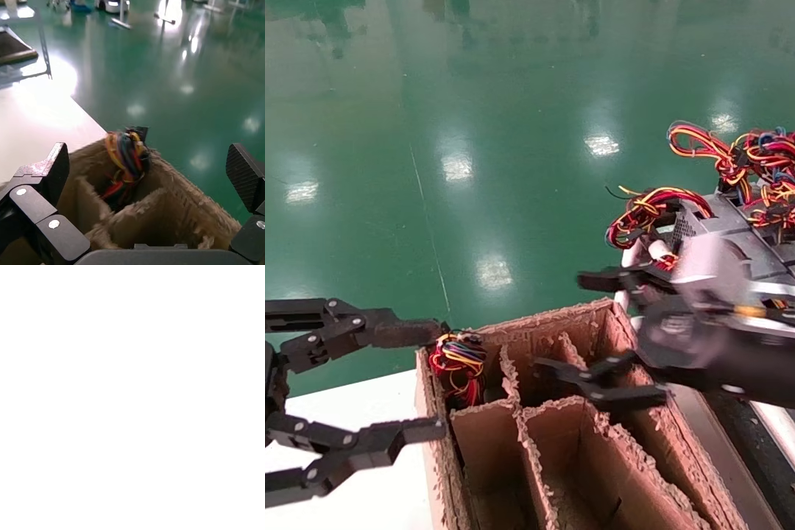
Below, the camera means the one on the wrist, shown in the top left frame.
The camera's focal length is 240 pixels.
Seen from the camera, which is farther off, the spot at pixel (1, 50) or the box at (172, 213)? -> The spot at pixel (1, 50).
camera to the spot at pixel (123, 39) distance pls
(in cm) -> 317.4 cm.
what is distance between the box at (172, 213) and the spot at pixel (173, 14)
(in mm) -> 4430 mm.
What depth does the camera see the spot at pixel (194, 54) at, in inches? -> 114.3 in.
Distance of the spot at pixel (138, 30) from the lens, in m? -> 3.473 m.
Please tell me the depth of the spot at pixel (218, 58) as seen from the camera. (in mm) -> 2858 mm.
